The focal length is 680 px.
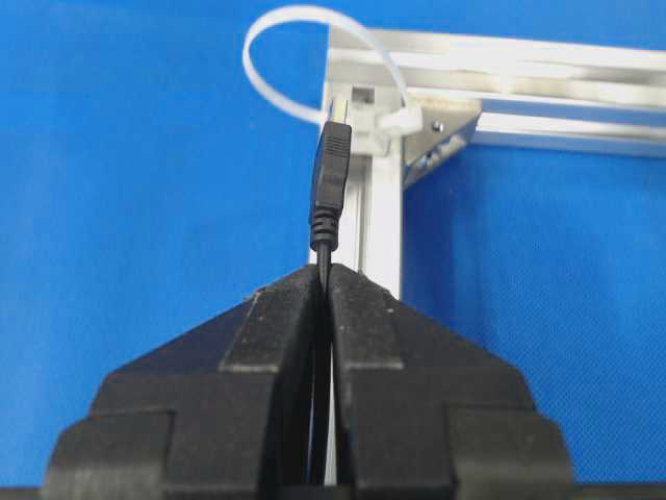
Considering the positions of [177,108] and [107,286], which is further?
[177,108]

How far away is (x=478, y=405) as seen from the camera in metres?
0.076

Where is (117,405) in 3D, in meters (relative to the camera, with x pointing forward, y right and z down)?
(0.074, -0.023, 0.016)

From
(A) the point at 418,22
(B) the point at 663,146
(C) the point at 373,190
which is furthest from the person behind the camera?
(A) the point at 418,22

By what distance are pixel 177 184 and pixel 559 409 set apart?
15.3 centimetres

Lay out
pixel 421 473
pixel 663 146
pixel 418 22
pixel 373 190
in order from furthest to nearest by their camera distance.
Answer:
pixel 418 22 > pixel 663 146 > pixel 373 190 > pixel 421 473

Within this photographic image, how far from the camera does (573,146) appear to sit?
260mm

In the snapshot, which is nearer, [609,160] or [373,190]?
[373,190]

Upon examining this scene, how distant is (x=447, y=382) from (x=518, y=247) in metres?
0.174

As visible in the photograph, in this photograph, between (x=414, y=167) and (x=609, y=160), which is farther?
(x=609, y=160)

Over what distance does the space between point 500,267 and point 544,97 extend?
0.205 feet

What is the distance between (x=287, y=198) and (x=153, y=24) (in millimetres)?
103

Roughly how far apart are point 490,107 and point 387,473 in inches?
7.88

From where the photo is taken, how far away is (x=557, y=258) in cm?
24.2

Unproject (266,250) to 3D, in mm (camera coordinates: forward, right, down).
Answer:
(238, -22, -3)

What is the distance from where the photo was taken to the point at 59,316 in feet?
0.731

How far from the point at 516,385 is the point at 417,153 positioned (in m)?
0.161

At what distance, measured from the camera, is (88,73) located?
0.888ft

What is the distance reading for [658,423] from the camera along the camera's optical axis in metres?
0.216

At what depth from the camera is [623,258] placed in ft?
0.800

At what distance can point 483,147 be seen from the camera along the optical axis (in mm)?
264

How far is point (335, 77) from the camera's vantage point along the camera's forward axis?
0.240 metres

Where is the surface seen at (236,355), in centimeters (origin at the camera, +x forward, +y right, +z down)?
(8.8, -1.2, 1.3)
